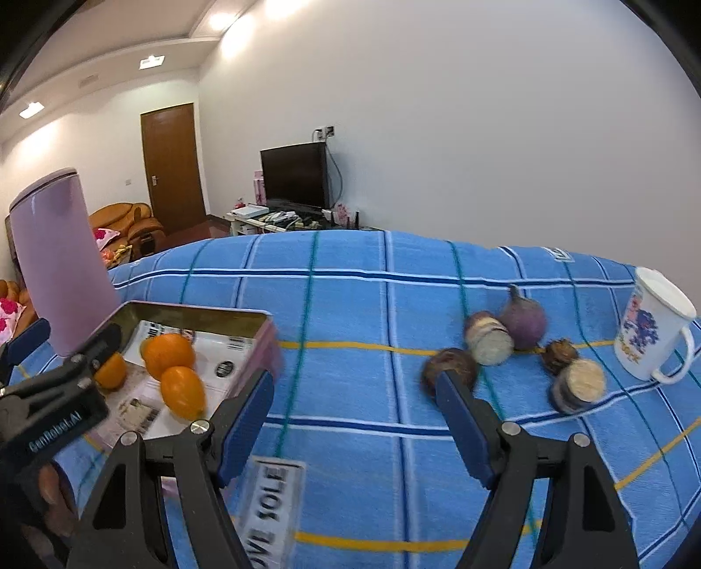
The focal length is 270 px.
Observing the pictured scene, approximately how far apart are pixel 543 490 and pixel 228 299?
1.074 feet

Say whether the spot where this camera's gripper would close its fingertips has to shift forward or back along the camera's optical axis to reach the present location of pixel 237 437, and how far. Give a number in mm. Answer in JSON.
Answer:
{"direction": "back", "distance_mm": 57}

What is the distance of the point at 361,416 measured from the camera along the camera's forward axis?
0.17 m

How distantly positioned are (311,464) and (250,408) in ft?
0.28

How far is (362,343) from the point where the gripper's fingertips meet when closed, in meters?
0.11

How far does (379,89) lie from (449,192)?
724 mm

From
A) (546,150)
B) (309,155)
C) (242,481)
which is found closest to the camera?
(242,481)

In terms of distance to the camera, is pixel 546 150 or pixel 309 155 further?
pixel 309 155

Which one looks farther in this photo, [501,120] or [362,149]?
[362,149]

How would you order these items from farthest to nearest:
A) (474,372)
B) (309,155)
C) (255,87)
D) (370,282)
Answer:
(255,87)
(309,155)
(370,282)
(474,372)

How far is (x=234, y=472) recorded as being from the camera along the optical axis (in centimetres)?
6.4

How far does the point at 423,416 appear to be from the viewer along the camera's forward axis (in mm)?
173

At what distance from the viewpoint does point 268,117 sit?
186.1cm

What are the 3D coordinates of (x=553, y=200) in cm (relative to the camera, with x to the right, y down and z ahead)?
(84.2, -42.7, 84.6)

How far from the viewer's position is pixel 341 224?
1502mm

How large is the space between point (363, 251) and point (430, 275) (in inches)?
2.99

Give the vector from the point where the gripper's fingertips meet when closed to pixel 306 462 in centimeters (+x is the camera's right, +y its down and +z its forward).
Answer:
(-3.1, 6.3, 1.5)

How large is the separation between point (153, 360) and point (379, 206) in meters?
1.52

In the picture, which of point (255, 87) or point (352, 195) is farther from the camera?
point (255, 87)

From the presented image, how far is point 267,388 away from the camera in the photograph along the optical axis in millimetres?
104

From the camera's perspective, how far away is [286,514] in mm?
113

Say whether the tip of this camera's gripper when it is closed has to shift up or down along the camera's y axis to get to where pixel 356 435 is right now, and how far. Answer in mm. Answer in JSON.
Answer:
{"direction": "down", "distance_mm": 51}

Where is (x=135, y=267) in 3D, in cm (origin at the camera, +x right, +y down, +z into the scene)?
(-35.0, -5.5, 32.2)

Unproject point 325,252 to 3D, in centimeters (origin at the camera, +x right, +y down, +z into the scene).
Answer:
(-3.1, -5.3, 28.9)

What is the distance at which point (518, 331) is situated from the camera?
0.21 meters

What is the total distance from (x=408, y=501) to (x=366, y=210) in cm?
163.0

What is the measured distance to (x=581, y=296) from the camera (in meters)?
0.24
